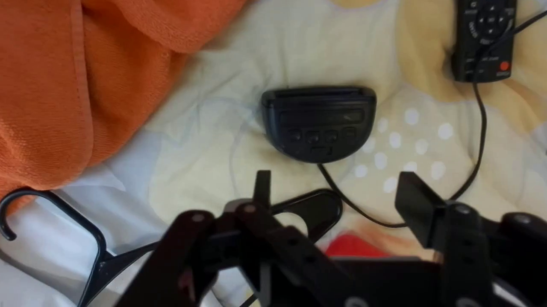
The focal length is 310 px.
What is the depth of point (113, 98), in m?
0.25
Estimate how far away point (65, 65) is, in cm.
21.7
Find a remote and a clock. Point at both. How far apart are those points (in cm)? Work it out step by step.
Remote: at (485, 40), depth ≈ 27.0 cm
Clock: at (320, 124), depth ≈ 26.5 cm
Difference across the image ≈ 16.0 cm
Depth difference = 27.0 - 26.5 = 0.5 cm
Distance = sqrt(difference across the image^2 + depth difference^2) = sqrt(16.0^2 + 0.5^2) = 16.0 cm
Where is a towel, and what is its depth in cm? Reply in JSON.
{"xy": [47, 94], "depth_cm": 20.8}
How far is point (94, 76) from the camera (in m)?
0.24
